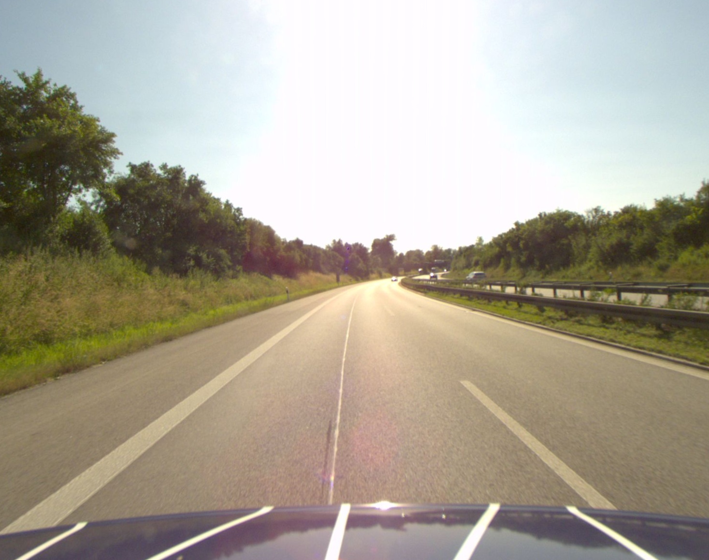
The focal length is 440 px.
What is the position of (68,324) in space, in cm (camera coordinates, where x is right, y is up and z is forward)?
(-844, -131, 1274)

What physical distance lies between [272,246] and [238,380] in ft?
165

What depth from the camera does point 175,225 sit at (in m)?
34.3

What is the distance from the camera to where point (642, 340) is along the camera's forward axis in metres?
9.27

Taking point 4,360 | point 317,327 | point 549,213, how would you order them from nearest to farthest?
1. point 4,360
2. point 317,327
3. point 549,213

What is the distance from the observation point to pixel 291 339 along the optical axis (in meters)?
12.1

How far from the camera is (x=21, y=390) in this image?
6.80 meters

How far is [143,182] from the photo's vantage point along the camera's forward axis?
1153 inches

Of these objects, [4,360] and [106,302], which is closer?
[4,360]

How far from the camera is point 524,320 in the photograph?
566 inches

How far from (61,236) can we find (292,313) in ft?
37.5

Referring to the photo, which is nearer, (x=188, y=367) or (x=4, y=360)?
(x=188, y=367)

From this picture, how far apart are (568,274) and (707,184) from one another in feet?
50.0

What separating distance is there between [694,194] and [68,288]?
44.3 meters

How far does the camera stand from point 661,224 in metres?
38.9

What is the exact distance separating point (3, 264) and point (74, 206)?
12825 mm

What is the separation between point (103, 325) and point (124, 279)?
544cm

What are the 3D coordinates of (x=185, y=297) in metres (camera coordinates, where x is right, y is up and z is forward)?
(-8.66, -0.90, 22.18)

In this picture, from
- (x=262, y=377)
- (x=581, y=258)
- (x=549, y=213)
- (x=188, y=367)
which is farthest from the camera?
(x=549, y=213)

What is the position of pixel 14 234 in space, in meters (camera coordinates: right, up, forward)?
(-13.42, 1.79, 17.05)

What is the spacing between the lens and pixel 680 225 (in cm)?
3510

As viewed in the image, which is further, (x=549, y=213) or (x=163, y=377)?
(x=549, y=213)

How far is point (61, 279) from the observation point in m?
16.2
